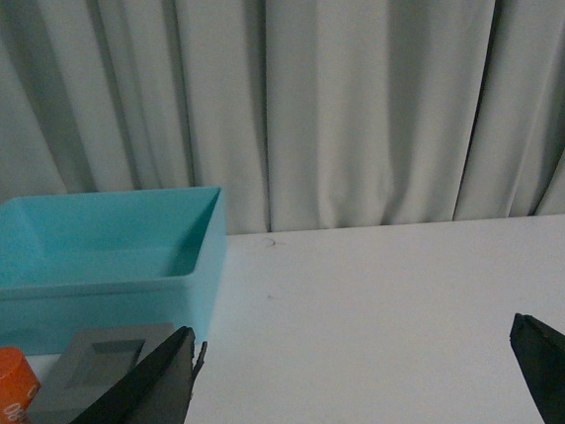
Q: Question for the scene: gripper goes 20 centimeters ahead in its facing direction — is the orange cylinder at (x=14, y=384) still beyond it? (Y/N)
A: N.
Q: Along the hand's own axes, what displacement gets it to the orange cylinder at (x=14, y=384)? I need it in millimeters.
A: 255 left / 200 down / 148 forward
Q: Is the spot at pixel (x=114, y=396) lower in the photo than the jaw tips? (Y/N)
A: Y.
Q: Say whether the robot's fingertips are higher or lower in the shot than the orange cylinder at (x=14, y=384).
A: Higher.
